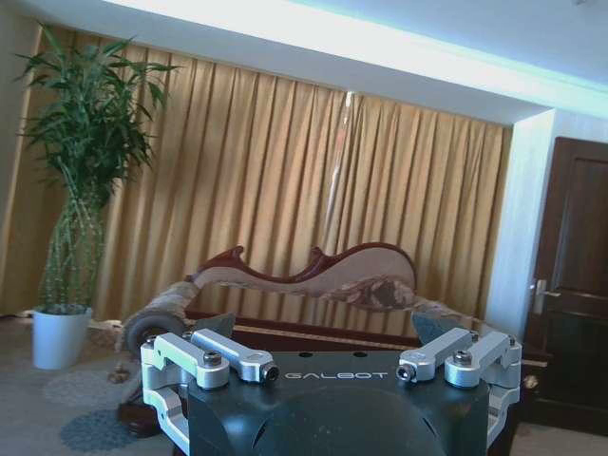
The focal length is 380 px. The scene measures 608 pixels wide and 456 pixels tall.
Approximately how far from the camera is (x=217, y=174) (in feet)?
10.41

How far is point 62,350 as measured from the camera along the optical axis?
2.30 meters

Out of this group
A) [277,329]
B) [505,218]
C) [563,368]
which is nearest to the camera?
[277,329]

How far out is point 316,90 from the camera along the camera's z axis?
3.28m

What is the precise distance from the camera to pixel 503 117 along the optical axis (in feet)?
10.15

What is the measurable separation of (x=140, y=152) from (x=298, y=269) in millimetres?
1560

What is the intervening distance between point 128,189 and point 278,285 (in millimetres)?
1520

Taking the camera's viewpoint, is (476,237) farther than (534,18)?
Yes

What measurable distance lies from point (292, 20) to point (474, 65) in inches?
51.64

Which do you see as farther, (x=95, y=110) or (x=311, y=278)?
(x=311, y=278)

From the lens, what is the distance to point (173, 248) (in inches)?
123.75

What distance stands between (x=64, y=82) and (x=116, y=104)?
0.34m

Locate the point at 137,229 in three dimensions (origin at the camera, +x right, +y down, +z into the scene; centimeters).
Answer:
(-136.9, -2.8, 304.3)

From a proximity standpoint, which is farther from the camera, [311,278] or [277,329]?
[311,278]

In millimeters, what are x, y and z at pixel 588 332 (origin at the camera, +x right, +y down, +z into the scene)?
(1970, 697, 2578)

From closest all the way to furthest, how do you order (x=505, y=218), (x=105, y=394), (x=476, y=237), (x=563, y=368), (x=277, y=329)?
(x=277, y=329) → (x=105, y=394) → (x=563, y=368) → (x=505, y=218) → (x=476, y=237)

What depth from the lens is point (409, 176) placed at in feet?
11.40

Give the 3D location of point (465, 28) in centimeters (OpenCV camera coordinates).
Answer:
(101.1, -129.1, 234.9)

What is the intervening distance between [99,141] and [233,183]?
111.9 centimetres

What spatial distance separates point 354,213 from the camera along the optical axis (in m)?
3.39

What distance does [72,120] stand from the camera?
223.3cm

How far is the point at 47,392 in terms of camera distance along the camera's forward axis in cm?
202.4

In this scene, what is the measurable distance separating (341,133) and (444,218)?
1256mm
